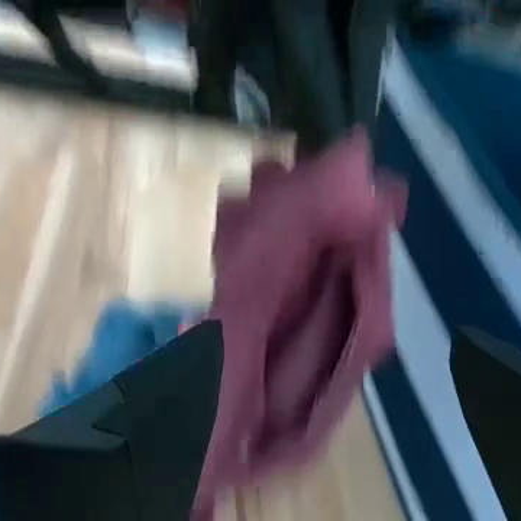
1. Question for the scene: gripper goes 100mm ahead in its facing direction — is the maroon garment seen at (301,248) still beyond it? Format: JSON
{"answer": false}
